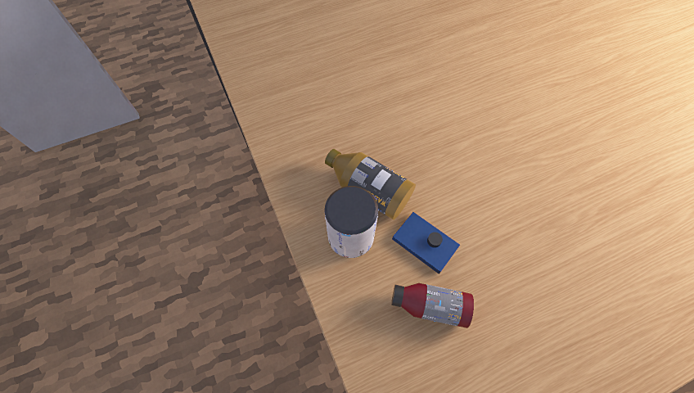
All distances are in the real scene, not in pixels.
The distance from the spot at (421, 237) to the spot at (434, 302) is 4.5 inches.
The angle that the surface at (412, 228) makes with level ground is 0°.
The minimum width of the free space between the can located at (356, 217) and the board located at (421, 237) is 1.2 inches.
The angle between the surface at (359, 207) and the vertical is 90°.
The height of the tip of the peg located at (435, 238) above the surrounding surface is 0.4 inches.
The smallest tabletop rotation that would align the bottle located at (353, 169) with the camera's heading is 54°.
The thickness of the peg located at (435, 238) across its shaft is 0.9 inches.
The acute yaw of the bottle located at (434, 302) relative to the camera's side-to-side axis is 12°.
